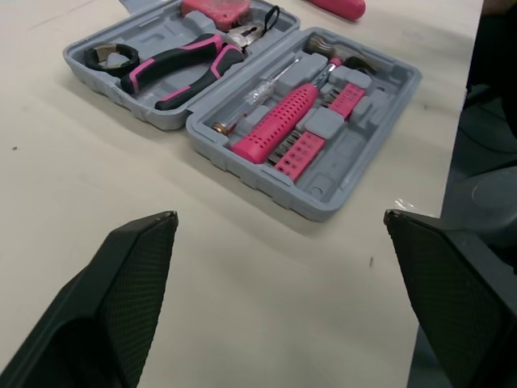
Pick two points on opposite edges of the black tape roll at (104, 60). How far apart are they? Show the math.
Physical span ≈ 4.3 cm
Edges: (84, 60), (139, 60)
Span in the image = 139 - 84 = 55 px
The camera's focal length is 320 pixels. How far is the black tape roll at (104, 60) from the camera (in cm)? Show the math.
Distance = focal length × physical span / span in the image = 320 × 4.3 / 55 = 25.0 cm
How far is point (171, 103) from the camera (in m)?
0.225
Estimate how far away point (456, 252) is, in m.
0.066
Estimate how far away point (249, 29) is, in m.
0.299
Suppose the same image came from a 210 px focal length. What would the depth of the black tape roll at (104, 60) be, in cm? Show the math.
Distance = focal length × physical span / span in the image = 210 × 4.3 / 55 = 16.4 cm
